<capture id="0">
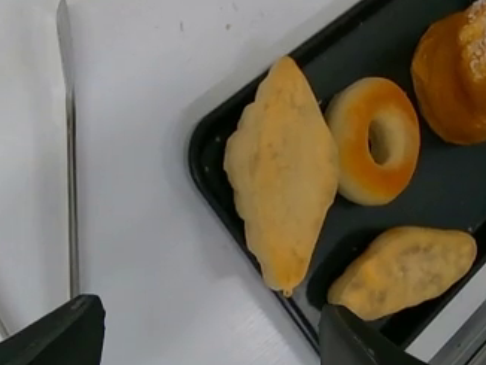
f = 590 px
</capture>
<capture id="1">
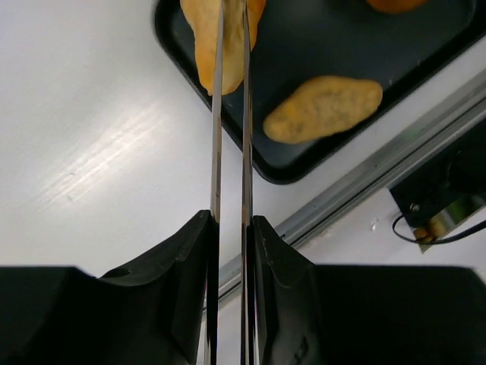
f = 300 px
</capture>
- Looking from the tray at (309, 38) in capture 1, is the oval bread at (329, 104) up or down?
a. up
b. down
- b.
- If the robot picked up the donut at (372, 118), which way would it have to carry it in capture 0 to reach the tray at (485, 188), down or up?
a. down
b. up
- a.
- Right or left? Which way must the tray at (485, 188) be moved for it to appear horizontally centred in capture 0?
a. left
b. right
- a.
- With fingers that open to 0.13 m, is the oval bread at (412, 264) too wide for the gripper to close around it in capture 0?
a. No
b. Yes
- a.
